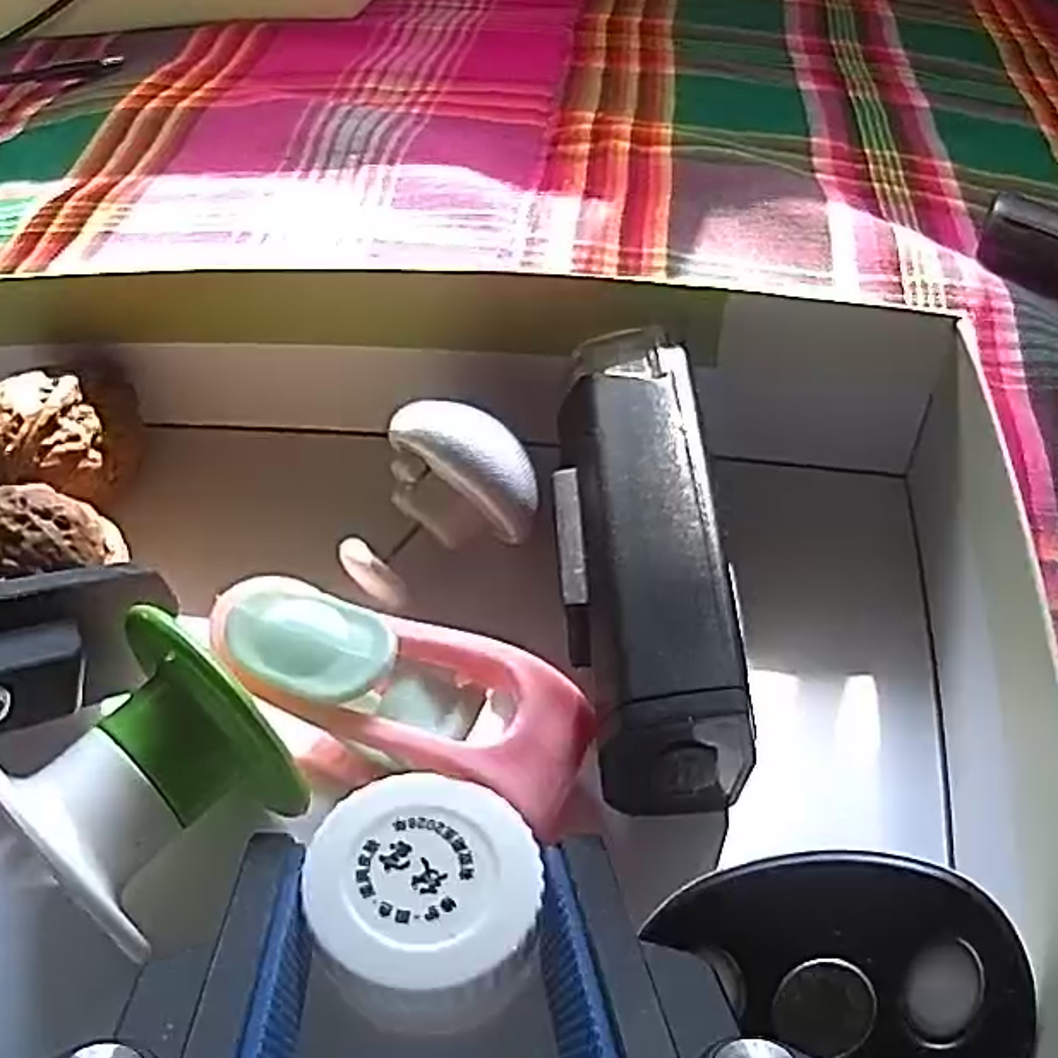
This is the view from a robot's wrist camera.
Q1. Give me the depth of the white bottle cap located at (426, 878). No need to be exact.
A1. 11 cm

